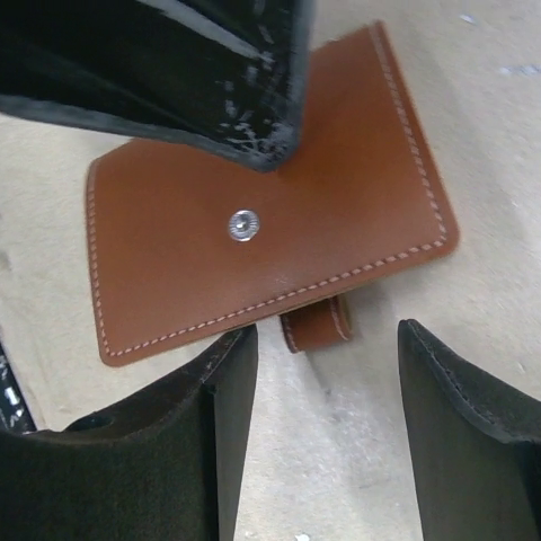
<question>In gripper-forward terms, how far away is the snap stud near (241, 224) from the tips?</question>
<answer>1.8 cm</answer>
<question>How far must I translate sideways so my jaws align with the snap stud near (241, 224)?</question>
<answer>2.4 cm left</answer>
